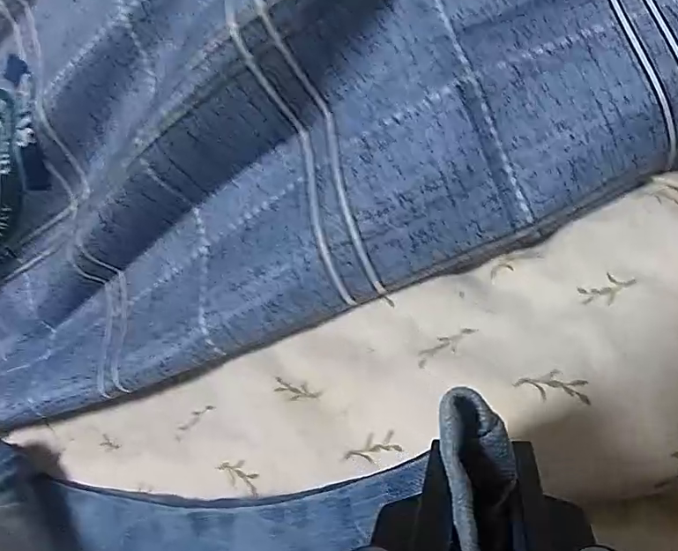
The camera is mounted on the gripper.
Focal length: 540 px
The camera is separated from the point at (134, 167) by 26.2 centimetres.
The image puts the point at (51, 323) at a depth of 33.1 centimetres.
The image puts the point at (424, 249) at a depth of 22.3 centimetres.
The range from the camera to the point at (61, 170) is 28.7 centimetres.
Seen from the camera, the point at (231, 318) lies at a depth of 25.2 centimetres.
